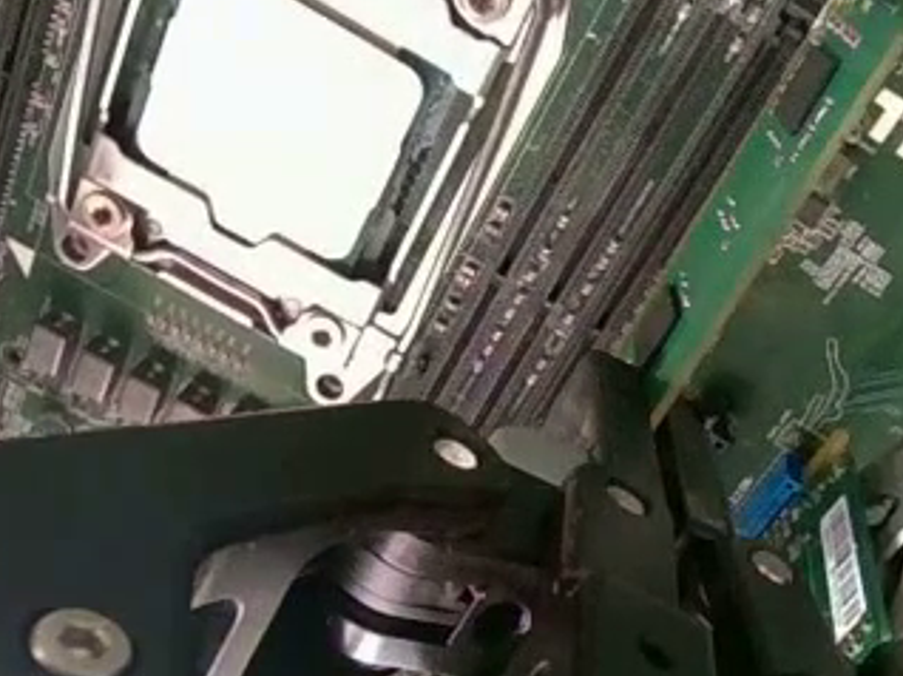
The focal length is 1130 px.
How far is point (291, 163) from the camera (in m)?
0.198
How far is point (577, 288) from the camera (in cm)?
20.7
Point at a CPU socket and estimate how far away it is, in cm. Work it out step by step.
Pixel: (316, 66)
Endpoints: (84, 44), (497, 171)
Size in the image = √((497 - 84)² + (171 - 44)²) = 432 px
Physical size ≈ 7.6 cm
Distance from the camera = focal length × physical size / size in the image = 1130 × 7.6 / 432 = 19.9 cm
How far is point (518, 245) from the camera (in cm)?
20.4
